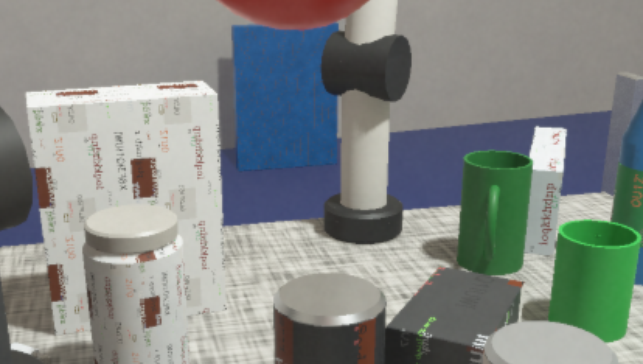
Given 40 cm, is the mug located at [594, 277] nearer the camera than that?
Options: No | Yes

No

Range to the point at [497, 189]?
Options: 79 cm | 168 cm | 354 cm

79 cm

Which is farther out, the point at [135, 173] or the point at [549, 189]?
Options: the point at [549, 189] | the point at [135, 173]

the point at [549, 189]

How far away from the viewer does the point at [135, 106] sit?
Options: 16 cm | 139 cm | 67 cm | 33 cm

67 cm

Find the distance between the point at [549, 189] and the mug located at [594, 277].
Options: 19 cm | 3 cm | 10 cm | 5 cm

19 cm

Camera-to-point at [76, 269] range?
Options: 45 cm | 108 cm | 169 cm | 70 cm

70 cm

